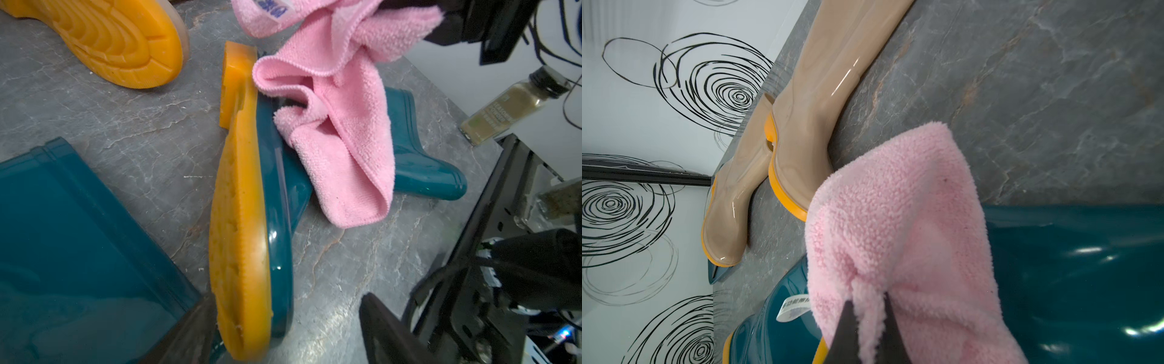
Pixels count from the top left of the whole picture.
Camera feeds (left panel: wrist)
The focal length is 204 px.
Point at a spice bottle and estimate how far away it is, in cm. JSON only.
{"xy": [509, 107], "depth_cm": 28.7}
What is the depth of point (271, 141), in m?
0.12
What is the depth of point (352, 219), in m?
0.15
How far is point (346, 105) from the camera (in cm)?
14.6
